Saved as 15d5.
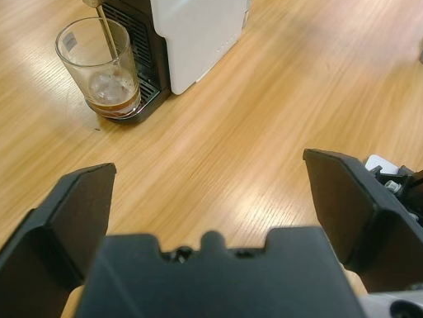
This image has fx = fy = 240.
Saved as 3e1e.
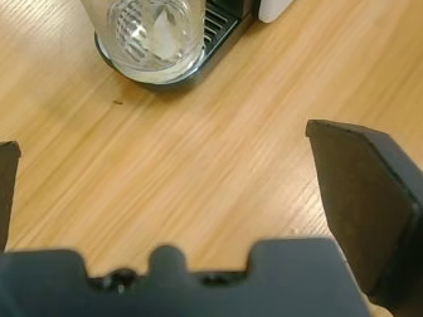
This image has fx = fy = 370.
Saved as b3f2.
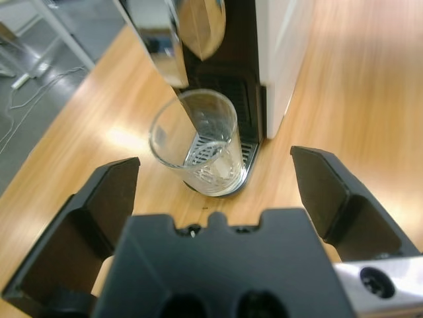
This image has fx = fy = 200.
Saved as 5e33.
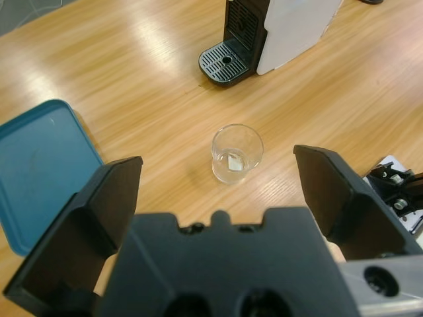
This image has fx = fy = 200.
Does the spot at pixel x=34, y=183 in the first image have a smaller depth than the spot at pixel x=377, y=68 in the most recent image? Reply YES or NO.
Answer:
YES.
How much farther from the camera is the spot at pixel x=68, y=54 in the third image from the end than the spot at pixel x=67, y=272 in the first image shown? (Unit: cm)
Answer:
20.0 centimetres.
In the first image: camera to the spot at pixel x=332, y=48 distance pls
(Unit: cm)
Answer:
45.6 centimetres.
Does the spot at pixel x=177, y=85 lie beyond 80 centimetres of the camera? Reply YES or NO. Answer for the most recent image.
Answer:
NO.
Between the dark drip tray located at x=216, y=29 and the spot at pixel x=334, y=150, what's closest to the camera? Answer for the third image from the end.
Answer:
The spot at pixel x=334, y=150.
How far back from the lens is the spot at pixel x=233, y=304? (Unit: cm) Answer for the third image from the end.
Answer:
5.0 centimetres.
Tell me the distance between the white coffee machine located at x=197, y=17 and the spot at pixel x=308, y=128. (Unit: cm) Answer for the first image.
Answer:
20.9 centimetres.
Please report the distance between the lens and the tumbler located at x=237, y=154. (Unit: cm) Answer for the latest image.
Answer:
34.8 centimetres.
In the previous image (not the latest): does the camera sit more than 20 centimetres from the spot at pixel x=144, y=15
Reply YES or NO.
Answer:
NO.
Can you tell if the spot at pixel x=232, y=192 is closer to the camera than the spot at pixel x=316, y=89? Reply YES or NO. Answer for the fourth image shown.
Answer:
YES.
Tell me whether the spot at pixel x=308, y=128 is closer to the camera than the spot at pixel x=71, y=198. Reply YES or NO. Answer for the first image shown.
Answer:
NO.
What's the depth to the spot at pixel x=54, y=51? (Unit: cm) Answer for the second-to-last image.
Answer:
233.4 centimetres.
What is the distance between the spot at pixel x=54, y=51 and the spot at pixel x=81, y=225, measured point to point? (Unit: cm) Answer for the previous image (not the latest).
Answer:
331.1 centimetres.
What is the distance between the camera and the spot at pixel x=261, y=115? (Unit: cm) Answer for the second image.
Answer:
26.2 centimetres.
